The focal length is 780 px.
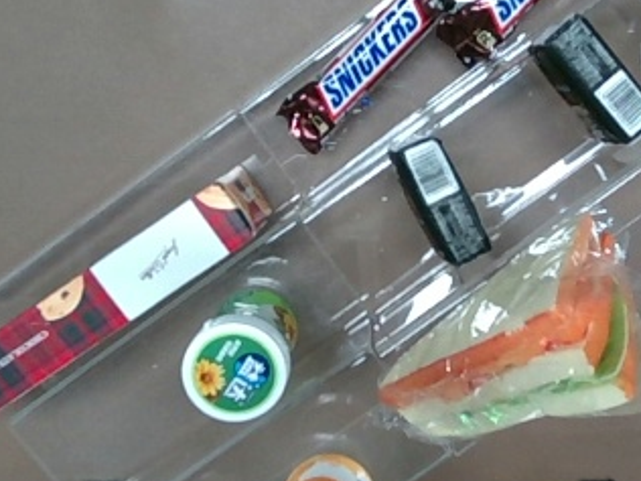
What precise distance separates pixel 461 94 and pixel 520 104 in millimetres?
43

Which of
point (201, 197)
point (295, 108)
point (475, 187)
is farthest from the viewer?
point (475, 187)

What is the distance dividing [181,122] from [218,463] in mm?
254

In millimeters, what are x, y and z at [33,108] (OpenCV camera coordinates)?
(-201, -94, 573)

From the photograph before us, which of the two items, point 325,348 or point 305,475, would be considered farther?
point 325,348

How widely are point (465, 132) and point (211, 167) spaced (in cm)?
18.2

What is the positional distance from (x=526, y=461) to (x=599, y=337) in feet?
0.957

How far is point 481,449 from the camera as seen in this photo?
1.937 feet

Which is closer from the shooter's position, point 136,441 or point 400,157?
point 400,157

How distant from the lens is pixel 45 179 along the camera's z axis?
58.1 centimetres

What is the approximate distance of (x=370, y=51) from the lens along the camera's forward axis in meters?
0.504

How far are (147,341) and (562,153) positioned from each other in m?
0.331

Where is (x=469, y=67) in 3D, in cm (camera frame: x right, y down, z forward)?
(10.2, -11.8, 52.4)

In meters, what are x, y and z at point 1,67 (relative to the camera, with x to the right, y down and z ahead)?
(-0.222, -0.122, 0.570)

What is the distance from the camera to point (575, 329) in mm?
325

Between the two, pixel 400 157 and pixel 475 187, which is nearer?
pixel 400 157

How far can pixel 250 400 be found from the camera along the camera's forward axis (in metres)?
0.427

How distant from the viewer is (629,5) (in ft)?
1.721

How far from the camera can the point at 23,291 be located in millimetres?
595

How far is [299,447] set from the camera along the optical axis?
0.594 meters

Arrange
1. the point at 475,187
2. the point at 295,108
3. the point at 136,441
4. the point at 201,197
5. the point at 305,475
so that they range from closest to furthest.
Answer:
1. the point at 305,475
2. the point at 201,197
3. the point at 295,108
4. the point at 475,187
5. the point at 136,441

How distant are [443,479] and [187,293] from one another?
9.43 inches

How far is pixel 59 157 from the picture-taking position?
0.578 meters
